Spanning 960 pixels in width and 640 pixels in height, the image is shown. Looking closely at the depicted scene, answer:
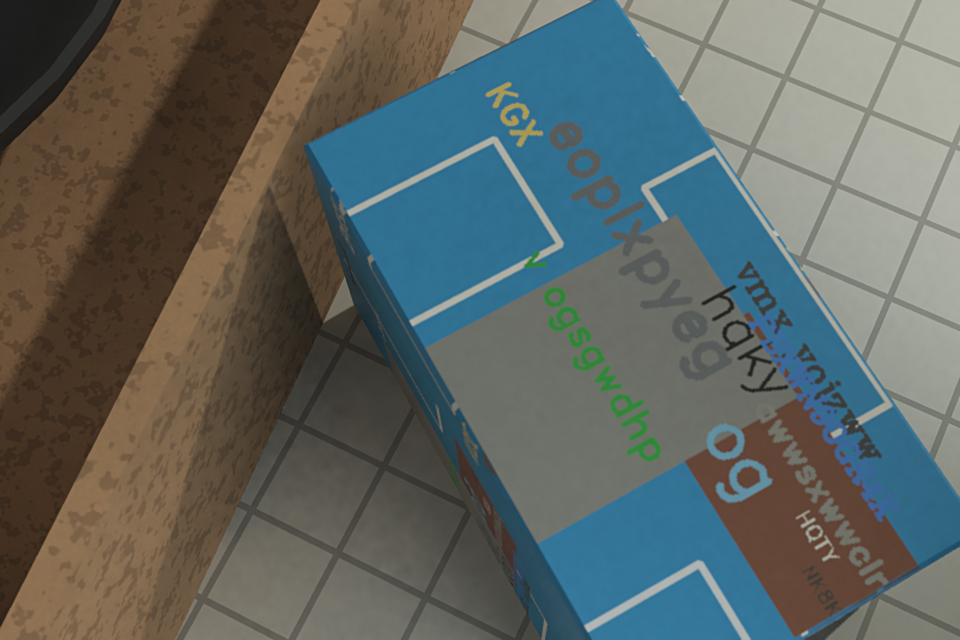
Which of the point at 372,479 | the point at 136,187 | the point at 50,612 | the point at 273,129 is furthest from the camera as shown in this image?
the point at 136,187

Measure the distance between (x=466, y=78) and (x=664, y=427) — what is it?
7.2 centimetres

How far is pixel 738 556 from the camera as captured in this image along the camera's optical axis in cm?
21.4

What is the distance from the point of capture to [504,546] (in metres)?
0.262

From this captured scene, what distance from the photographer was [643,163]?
23.7cm

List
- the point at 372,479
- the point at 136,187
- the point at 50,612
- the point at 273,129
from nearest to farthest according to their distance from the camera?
the point at 50,612 < the point at 273,129 < the point at 372,479 < the point at 136,187

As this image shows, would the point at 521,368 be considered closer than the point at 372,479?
Yes

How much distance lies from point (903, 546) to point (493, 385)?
0.069 metres

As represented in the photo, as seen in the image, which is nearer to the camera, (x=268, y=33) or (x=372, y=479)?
(x=372, y=479)

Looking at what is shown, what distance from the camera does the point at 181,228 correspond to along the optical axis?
321 millimetres

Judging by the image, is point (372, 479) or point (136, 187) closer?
point (372, 479)

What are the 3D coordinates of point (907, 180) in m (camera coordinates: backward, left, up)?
(-0.324, -0.101, 0.033)

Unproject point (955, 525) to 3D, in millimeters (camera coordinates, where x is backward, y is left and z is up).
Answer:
(-215, -75, -32)

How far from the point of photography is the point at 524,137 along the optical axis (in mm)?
240

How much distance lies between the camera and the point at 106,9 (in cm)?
28.4

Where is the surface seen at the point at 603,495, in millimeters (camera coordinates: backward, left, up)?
(-218, -20, -28)

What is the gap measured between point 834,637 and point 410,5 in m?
0.161

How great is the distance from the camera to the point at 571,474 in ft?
0.718

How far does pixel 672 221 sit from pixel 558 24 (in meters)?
0.043

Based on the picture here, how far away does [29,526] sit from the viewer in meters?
0.298

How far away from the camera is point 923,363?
1.011 feet

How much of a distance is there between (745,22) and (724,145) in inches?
1.36

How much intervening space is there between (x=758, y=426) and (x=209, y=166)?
0.528 feet
